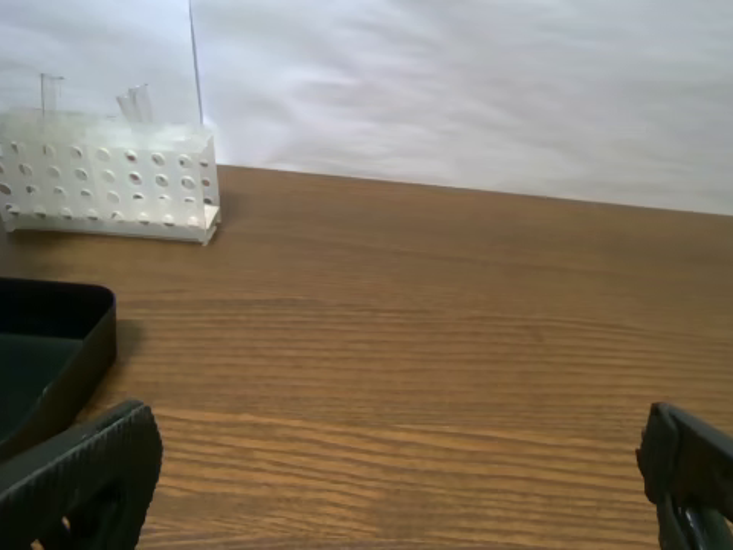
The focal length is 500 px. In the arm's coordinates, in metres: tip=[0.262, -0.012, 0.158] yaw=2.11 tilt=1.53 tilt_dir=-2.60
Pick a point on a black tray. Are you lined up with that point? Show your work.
Black tray: pixel (11, 335)
Spot straight below the gripper: below the image
Error right in the image ~ -0.252 m
Error up in the image ~ 0.193 m
Image right, in the arm's axes = (cos(yaw), sin(yaw)) = (cos(2.11), sin(2.11)) = (-0.513, 0.858)
Image up, in the arm's axes = (-sin(yaw), cos(yaw)) = (-0.858, -0.513)
Move = error right * image right + error up * image up = -0.252 * (-0.513, 0.858) + 0.193 * (-0.858, -0.513) = (-0.036, -0.315) m
Goal = tip + move = (0.262, -0.012) + (-0.036, -0.315) = (0.226, -0.327) m
Length of the move = sqrt((-0.036)**2 + (-0.315)**2) = 0.317 m
Lined up (within 0.02 m)? 0.317 >= 0.02, so no
